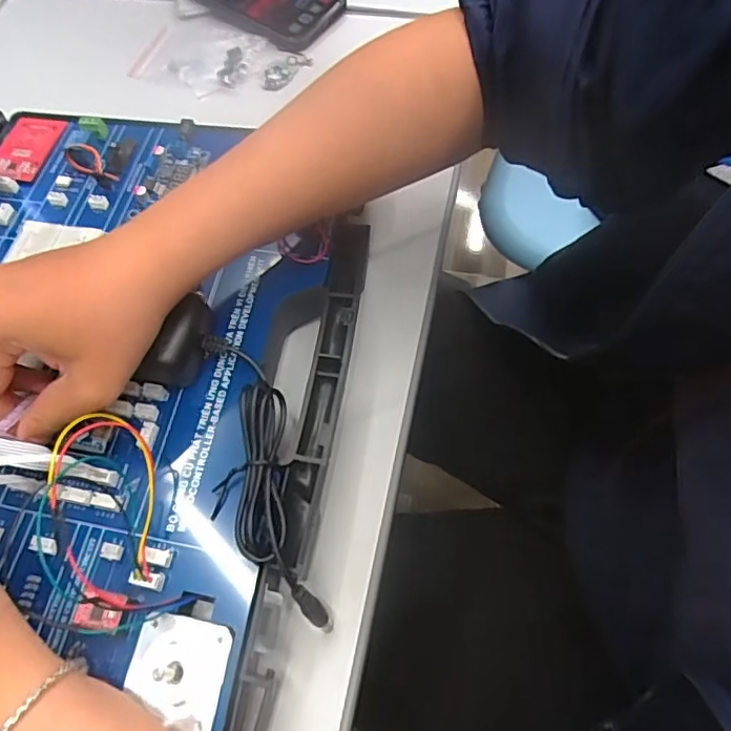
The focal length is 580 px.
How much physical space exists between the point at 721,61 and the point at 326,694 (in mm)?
310

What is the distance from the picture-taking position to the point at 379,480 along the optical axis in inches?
13.39

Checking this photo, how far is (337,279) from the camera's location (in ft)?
1.157

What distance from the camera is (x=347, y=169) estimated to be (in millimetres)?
284

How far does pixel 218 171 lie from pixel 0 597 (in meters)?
0.206

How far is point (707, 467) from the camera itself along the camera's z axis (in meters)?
0.245

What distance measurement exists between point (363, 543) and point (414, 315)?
139 millimetres

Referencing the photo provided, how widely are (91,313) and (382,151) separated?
16.0 cm

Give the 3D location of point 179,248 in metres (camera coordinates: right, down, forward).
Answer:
(-0.088, -0.055, 0.263)

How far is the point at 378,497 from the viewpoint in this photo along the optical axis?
0.337m

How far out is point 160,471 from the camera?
29.7 cm

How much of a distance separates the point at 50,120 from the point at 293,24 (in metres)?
0.224

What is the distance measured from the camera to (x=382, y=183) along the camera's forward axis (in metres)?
0.307

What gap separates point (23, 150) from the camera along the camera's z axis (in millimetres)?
388

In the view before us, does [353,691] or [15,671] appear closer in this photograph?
[15,671]

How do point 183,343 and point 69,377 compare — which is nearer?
point 69,377

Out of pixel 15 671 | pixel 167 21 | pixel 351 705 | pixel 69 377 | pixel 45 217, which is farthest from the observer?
pixel 167 21

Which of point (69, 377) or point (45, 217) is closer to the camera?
point (69, 377)

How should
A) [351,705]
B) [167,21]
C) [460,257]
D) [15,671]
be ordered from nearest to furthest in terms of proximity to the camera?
[15,671] → [351,705] → [167,21] → [460,257]

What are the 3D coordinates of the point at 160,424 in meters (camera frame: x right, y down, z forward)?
(-0.110, 0.031, 0.308)

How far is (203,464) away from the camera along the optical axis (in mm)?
302

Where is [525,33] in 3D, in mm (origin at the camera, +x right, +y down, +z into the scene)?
(74, -154, 263)

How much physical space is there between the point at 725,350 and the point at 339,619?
210mm
